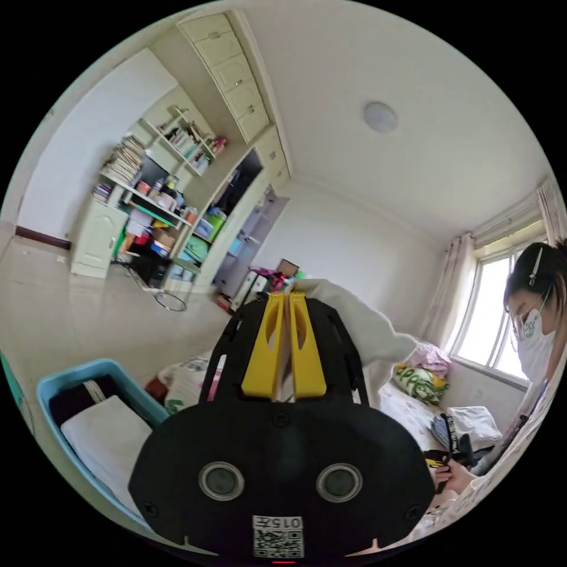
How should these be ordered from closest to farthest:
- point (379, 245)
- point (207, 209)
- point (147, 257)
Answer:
1. point (147, 257)
2. point (207, 209)
3. point (379, 245)

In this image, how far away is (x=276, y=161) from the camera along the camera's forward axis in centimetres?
326.1

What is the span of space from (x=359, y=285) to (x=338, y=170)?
8.846 feet

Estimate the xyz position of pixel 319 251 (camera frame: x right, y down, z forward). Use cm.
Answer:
(79.2, -86.9, 379.8)

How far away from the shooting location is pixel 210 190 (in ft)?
8.132

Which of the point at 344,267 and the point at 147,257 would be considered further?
the point at 344,267

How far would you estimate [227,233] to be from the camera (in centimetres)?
336.6

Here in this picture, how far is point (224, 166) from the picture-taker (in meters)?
2.478

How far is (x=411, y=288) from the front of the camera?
3.270 metres

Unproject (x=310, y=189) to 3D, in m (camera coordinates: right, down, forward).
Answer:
(0.662, -2.632, 3.943)

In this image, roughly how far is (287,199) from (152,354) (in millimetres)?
4281

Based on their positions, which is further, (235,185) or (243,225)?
(243,225)

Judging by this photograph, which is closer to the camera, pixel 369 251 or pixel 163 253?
pixel 163 253

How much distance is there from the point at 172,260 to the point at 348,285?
3.518 metres

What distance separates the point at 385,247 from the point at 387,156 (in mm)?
2072

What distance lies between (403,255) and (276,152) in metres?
3.848

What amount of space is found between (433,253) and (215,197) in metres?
5.178

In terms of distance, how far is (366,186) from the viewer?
3.122 m

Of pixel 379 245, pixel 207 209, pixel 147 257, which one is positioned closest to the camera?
pixel 147 257

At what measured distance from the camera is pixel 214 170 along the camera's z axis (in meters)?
2.502

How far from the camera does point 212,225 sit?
3.047 metres

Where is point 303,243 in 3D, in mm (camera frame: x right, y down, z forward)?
(440, -1098, 3877)

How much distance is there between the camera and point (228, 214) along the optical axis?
10.286 feet
